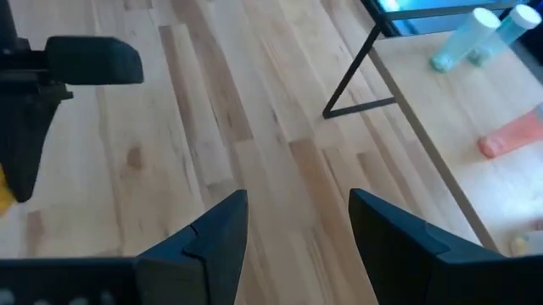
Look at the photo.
Find the offset of the white cap seen at (x=524, y=15) from the fingertip point, expressed in the gripper frame. Answer in mm.
Answer: 226 mm to the right, 87 mm up and 196 mm forward from the fingertips.
The gripper needs to line up with the pink bottle seen at (x=521, y=132); what side-to-side move does that take? Answer in mm.
Answer: That's 192 mm to the right.
Going 200 mm along the direction the fingers point: short of the pink bottle seen at (x=521, y=132) still?
Answer: No
